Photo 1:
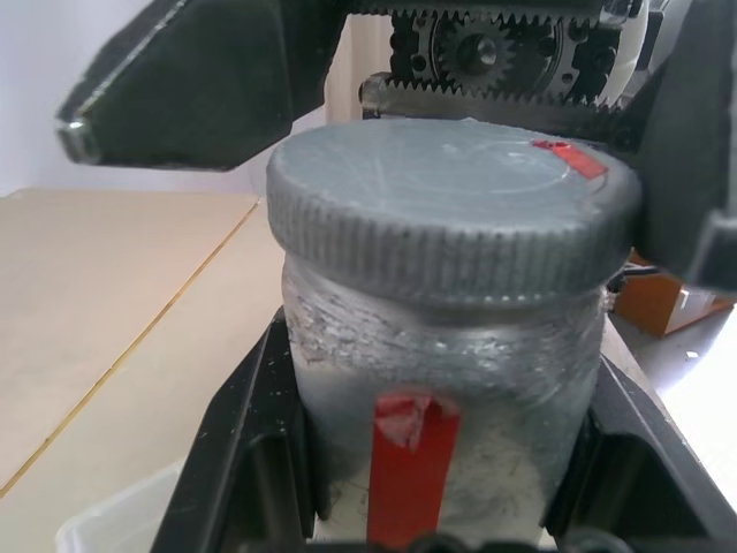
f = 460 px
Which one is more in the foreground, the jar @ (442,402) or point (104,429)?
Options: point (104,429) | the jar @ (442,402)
the jar @ (442,402)
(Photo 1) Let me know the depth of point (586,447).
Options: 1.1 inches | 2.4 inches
2.4 inches
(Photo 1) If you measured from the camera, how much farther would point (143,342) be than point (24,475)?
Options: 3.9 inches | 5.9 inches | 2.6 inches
3.9 inches
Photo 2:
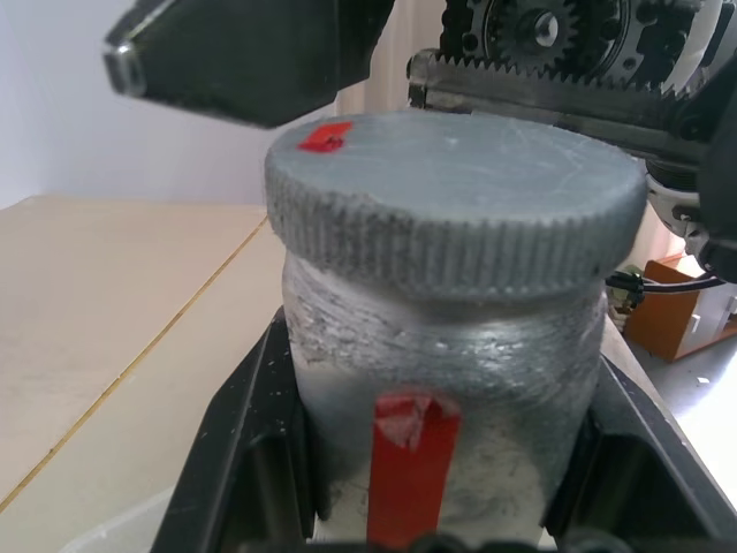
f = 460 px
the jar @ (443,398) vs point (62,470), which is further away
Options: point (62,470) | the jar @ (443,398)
point (62,470)
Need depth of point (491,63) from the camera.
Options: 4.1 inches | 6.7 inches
4.1 inches
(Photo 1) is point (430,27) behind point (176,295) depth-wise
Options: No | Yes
No
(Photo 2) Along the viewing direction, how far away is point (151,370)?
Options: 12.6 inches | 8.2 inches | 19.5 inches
12.6 inches
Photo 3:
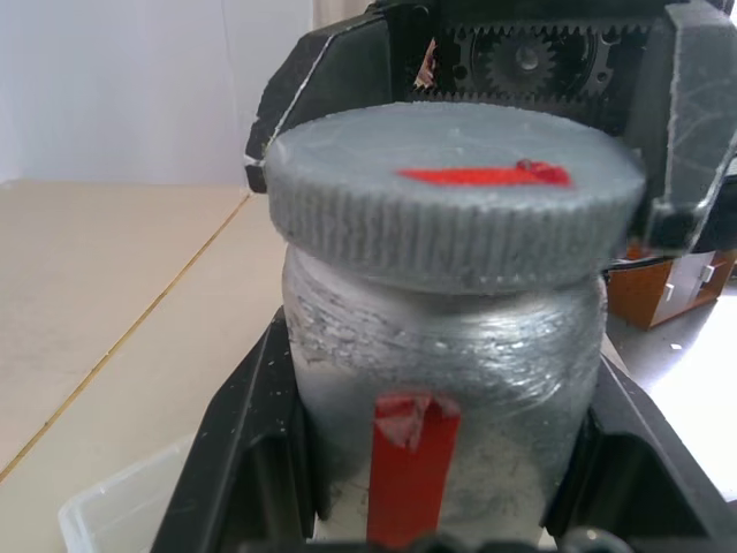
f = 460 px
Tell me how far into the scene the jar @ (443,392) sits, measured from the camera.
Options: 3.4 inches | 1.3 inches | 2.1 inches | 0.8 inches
2.1 inches
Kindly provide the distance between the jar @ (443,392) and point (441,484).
0.6 inches
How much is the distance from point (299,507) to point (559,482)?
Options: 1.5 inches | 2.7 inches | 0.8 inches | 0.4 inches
1.5 inches
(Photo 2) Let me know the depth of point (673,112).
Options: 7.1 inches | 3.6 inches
3.6 inches
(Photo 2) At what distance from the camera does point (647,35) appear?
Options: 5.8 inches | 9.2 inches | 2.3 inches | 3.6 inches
3.6 inches
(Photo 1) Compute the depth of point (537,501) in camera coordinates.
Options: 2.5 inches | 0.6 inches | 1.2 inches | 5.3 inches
2.5 inches
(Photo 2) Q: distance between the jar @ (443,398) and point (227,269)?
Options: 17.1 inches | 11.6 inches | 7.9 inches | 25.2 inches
17.1 inches
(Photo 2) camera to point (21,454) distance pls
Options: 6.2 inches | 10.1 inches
10.1 inches
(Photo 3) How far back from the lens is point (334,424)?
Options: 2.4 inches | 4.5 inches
2.4 inches
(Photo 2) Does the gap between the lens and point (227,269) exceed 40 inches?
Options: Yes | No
No
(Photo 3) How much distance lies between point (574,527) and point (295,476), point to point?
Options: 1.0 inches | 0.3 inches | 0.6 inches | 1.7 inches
1.7 inches
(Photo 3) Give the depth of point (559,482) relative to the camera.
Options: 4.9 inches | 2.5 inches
2.5 inches
